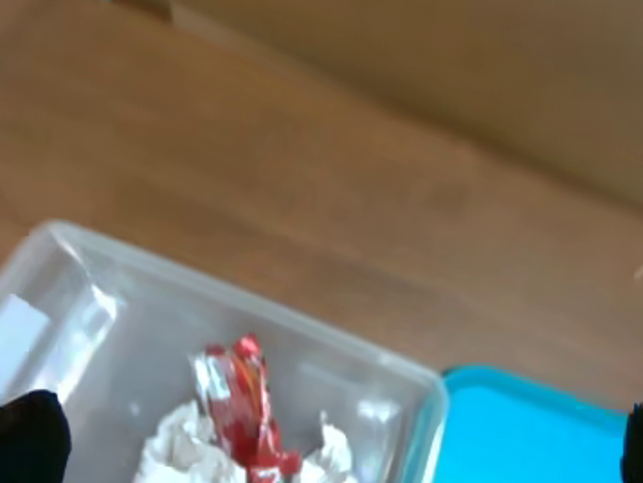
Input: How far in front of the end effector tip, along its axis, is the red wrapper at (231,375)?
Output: Approx. 27.8 centimetres.
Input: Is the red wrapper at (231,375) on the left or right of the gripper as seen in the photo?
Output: Left!
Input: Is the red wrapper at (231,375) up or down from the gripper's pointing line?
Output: Down.
